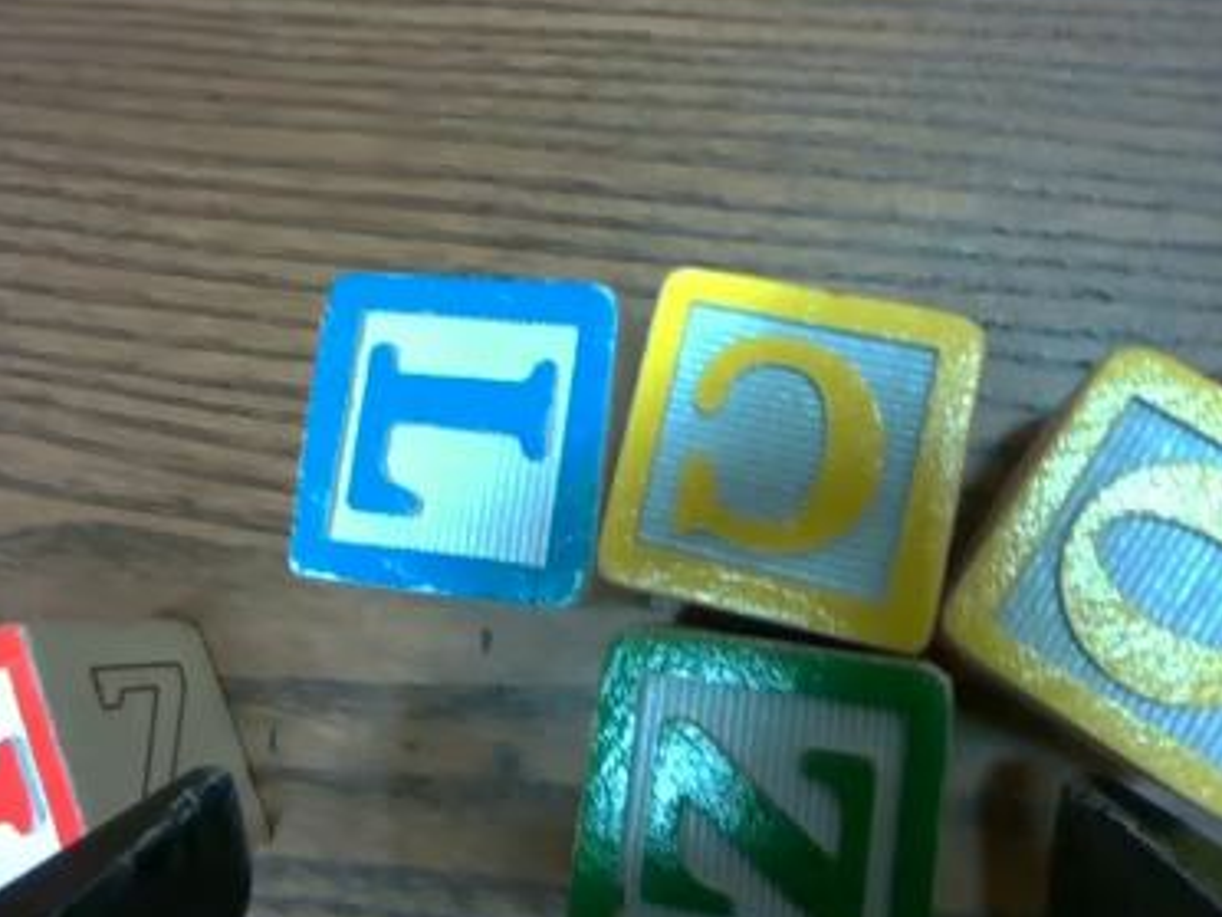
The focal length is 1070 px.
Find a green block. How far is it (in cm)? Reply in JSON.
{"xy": [770, 744], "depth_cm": 9.0}
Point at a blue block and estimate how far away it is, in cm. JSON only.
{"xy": [464, 363], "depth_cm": 10.1}
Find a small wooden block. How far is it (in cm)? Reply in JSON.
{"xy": [1200, 573], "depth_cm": 8.6}
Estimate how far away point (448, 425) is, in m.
0.100
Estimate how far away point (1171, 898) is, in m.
0.074
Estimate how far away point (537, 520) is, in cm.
9.7
